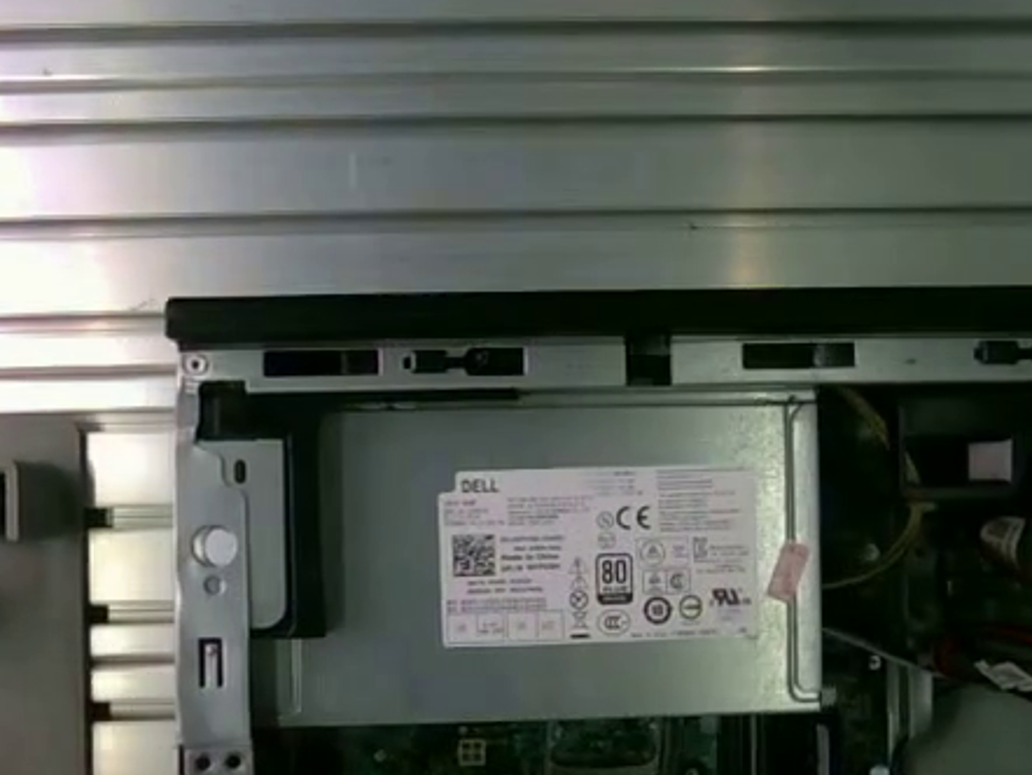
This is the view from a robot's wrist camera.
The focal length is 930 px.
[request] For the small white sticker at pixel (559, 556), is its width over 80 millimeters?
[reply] No.
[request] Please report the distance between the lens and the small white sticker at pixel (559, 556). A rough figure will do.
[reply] Approximately 225 millimeters.
